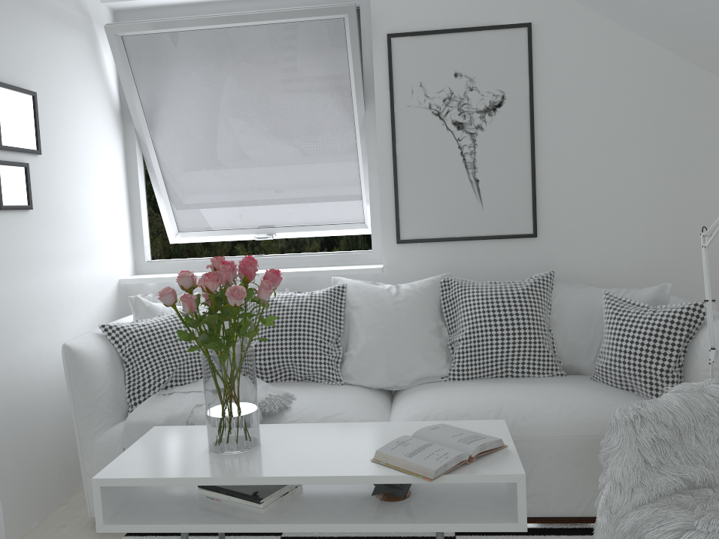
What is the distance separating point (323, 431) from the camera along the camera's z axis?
7.16ft

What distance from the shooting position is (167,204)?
401 cm

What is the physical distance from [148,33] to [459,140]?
5.56ft

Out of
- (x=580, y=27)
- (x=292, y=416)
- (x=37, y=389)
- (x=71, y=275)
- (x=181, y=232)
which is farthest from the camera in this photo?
(x=181, y=232)

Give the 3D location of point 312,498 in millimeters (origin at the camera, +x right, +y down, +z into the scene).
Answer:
(-141, 687, 2004)

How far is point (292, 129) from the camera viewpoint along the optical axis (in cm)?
371

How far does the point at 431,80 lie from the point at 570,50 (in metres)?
0.70

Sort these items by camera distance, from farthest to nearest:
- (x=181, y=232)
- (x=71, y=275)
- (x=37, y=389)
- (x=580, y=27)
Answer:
(x=181, y=232) → (x=580, y=27) → (x=71, y=275) → (x=37, y=389)

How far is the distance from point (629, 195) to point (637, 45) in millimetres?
735

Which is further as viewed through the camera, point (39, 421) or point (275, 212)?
point (275, 212)

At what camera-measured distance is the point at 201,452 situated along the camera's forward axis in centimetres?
205

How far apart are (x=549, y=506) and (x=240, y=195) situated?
2.45 meters

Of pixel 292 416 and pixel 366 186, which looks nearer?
pixel 292 416

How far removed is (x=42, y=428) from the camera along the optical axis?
2.82 metres

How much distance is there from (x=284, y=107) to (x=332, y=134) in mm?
304

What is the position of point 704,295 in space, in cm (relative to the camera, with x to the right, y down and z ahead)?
(175, 13, 339)

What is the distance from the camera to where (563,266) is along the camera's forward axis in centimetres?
344

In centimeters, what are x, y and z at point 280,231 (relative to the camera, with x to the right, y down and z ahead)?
(-49, -23, 408)

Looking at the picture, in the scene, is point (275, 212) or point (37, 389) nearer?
point (37, 389)

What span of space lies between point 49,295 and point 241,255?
5.16 metres

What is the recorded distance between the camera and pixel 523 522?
70.1 inches

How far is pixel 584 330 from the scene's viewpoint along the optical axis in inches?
116

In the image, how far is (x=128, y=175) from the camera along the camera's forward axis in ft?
12.3
